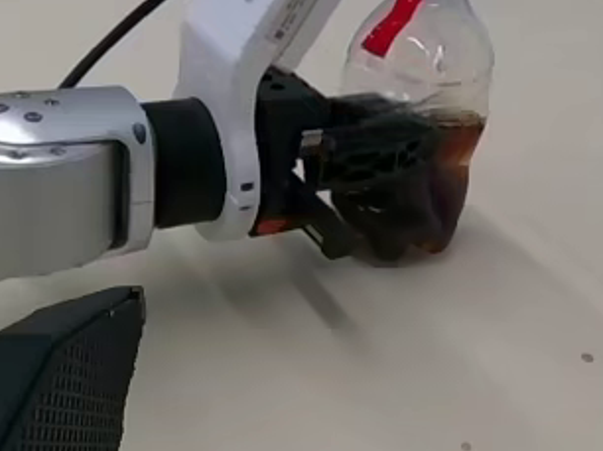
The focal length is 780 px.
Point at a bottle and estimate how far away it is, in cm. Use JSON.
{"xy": [420, 54], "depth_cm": 32.2}
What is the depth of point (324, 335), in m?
0.315
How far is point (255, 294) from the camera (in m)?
0.328
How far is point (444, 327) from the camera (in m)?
0.329
